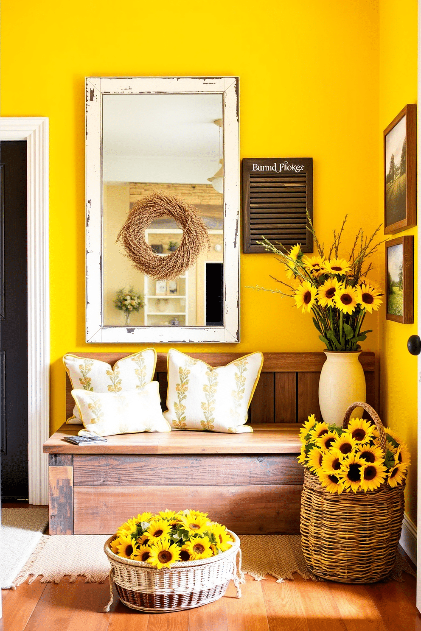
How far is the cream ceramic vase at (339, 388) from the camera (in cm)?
267.0
